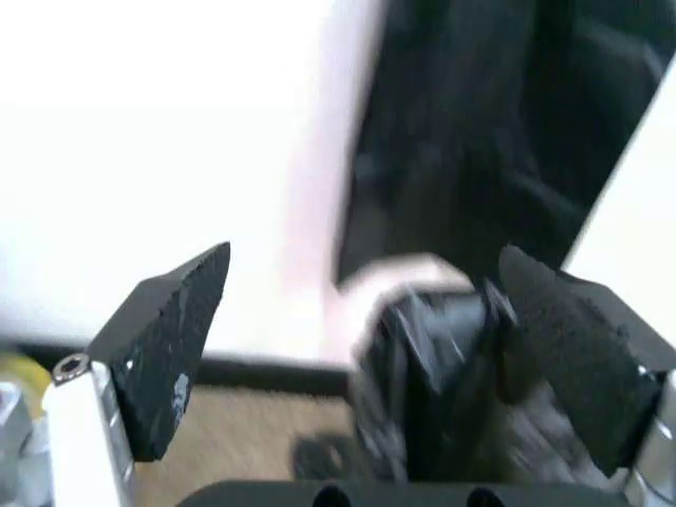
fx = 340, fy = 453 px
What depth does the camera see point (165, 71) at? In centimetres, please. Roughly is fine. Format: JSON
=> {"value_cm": 34}
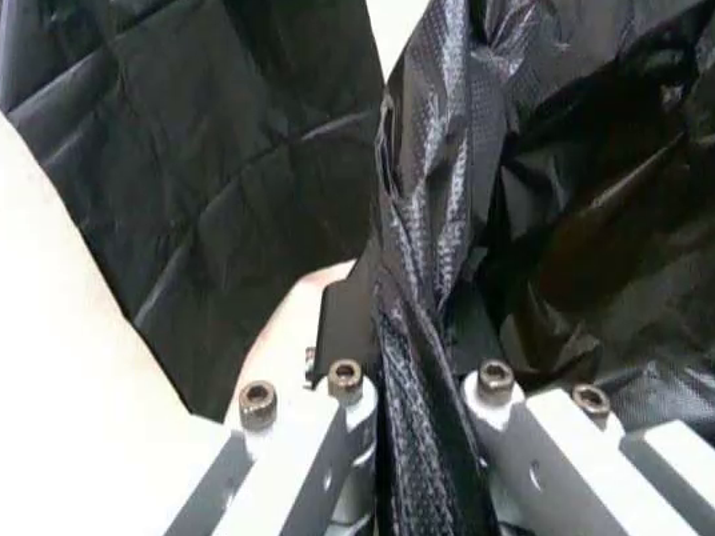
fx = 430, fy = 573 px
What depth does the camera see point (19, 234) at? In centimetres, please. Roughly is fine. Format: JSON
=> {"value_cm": 32}
